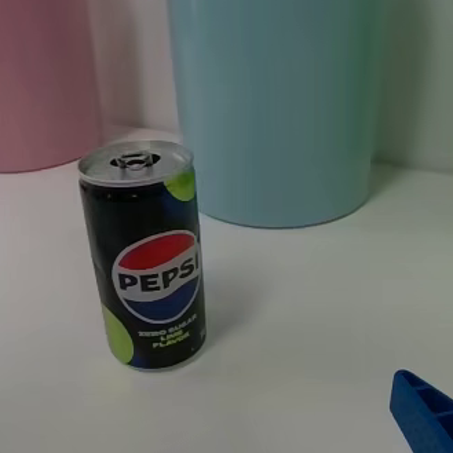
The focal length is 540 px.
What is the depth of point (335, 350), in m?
0.27
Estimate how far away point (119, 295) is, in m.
0.25
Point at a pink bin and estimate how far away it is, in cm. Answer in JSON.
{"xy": [4, 19], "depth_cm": 45.7}
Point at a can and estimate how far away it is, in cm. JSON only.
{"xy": [142, 215], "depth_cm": 22.8}
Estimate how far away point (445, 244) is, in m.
0.35
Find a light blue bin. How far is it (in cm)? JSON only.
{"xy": [276, 4], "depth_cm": 31.6}
